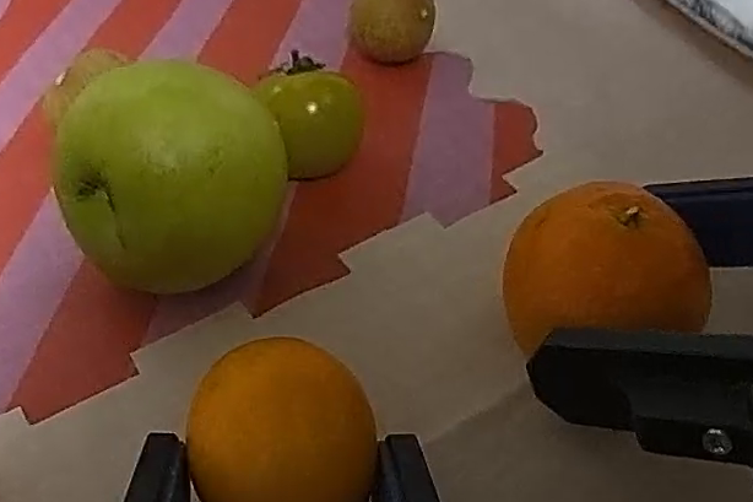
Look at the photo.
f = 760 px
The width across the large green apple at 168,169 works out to two inches.
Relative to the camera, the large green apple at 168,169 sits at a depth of five inches.
